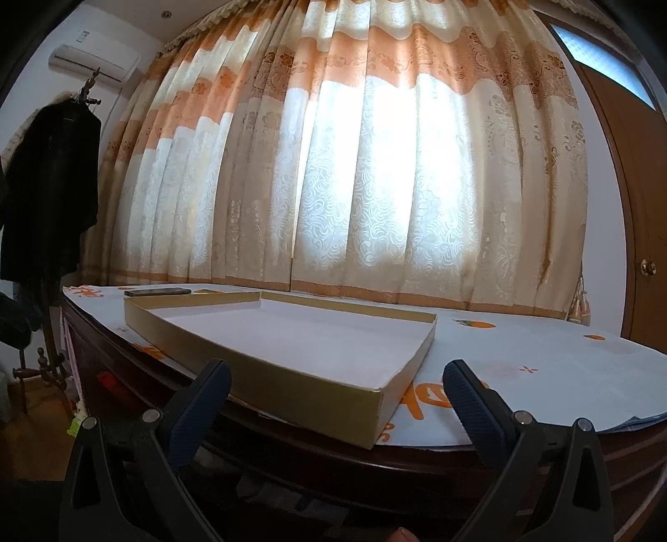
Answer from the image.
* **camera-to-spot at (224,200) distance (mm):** 742
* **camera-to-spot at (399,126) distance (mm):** 563
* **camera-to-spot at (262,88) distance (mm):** 663
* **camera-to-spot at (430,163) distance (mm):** 542
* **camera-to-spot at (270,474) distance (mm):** 100
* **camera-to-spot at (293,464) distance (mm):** 95
